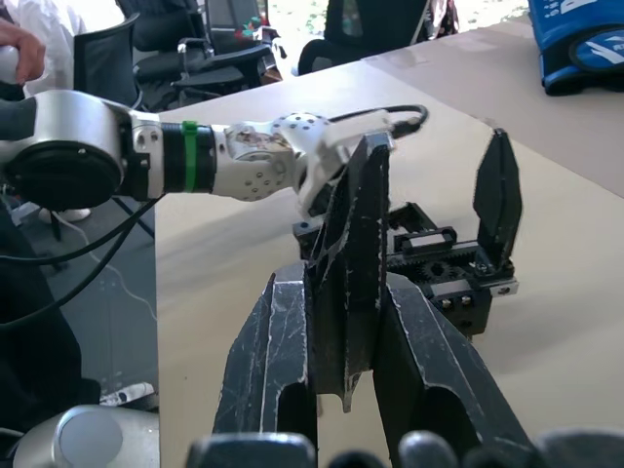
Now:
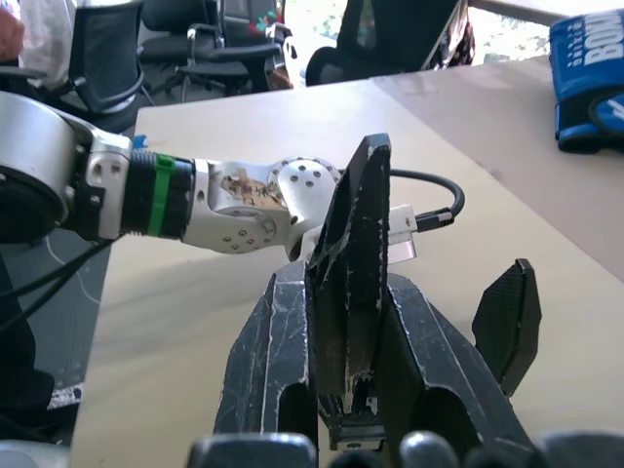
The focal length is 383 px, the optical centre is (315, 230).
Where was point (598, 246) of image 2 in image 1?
[588, 167]
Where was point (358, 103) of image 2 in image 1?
[353, 81]
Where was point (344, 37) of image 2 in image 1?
[330, 30]
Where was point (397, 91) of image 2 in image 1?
[388, 65]
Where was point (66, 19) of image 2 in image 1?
[66, 50]
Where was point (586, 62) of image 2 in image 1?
[562, 11]
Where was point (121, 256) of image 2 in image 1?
[164, 232]
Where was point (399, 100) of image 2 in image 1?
[391, 74]
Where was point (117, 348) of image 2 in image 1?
[177, 300]
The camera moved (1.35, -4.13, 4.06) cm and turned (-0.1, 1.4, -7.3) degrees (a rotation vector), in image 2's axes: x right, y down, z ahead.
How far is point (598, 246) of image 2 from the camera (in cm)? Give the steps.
Same point in image 1: (588, 167)
Lens distortion: small
Corrected for the turn = (588, 167) rotated by (0.1, -1.4, 7.3) degrees = (580, 201)
Disparity in y = 201 − 246 = -45 px
Pixels from centre = 201 − 230 = -29 px
Depth = (focal length × move down − pixels from centre × move ahead) / disparity = (383 × (-4.13) − (-29) × 4.06) / (-45) = (-1581.79 − (-117.74)) / (-45) = -1464.05 / (-45) = 32.5 cm
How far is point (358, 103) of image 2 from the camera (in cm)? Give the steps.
Same point in image 1: (353, 81)
Lens distortion: small
Corrected for the turn = (353, 81) rotated by (0.1, -1.4, 7.3) degrees = (362, 86)
Disparity in y = 86 − 103 = -17 px
Pixels from centre = 86 − 230 = -144 px
Depth = (focal length × move down − pixels from centre × move ahead) / disparity = (383 × (-4.13) − (-144) × 4.06) / (-17) = (-1581.79 − (-584.64)) / (-17) = -997.15 / (-17) = 58.7 cm
